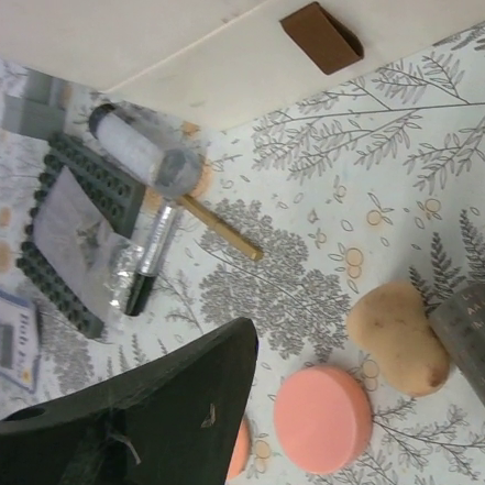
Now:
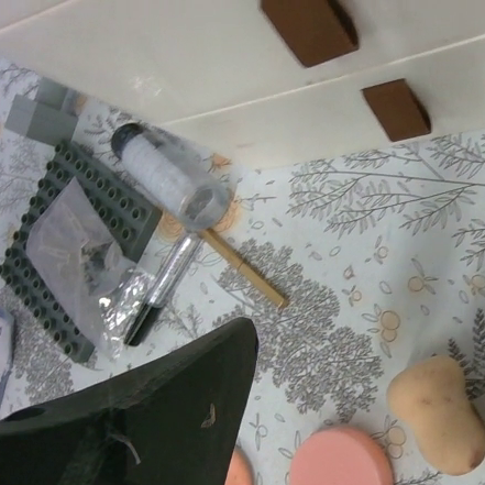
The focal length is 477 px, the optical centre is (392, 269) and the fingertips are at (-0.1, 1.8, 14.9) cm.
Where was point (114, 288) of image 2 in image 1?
[108, 262]
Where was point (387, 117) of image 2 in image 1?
[312, 48]
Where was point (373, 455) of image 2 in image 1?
[347, 389]
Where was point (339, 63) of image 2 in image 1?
out of view
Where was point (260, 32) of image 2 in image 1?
out of view
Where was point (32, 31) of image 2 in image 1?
out of view
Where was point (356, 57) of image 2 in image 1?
out of view
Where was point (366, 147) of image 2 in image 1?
[315, 90]
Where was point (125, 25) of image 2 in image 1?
out of view
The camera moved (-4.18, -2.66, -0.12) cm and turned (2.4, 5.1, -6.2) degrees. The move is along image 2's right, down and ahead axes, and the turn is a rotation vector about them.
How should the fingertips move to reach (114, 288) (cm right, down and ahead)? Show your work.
Same point in image 1: (108, 262)
Lens distortion: small
Without the rotation = (108, 262) rotated by (-2.4, -5.1, 6.2) degrees = (49, 247)
Disparity in x = 49 − 114 = -65 px
Pixels from centre = 49 − 392 = -343 px
Depth = (focal length × move right − pixels from centre × move ahead) / disparity = (477 × (-4.18) − (-343) × (-0.12)) / (-65) = (-1993.86 − 41.16) / (-65) = -2035.02 / (-65) = 31.3 cm
Right of the camera ≈ -18.5 cm
Down from the camera ≈ 1.3 cm
From the fingertips = (right, down, depth) − fingertips = (-18.5, 1.3, 31.3) − (-0.1, 1.8, 14.9) = (-18.4, -0.5, 16.4) cm
Between the fingers? no
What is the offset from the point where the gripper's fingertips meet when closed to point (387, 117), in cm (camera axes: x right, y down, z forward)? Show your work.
Same point in image 1: (312, 48)
Lens distortion: small
Without the rotation = (312, 48) rotated by (-2.4, -5.1, 6.2) degrees = (293, 59)
Disparity in x = 293 − 387 = -94 px
Pixels from centre = 293 − 392 = -99 px
Depth = (focal length × move right − pixels from centre × move ahead) / disparity = (477 × (-4.18) − (-99) × (-0.12)) / (-94) = (-1993.86 − 11.88) / (-94) = -2005.74 / (-94) = 21.3 cm
Right of the camera = (x − centre x) × depth / focal length = (387 − 392) × 21.3 / 477 = -0.2 cm
Down from the camera = (y − centre y) × depth / focal length = (117 − 269) × 21.3 / 477 = -6.8 cm
From the fingertips = (right, down, depth) − fingertips = (-0.2, -6.8, 21.3) − (-0.1, 1.8, 14.9) = (-0.1, -8.6, 6.4) cm
Between the fingers? no
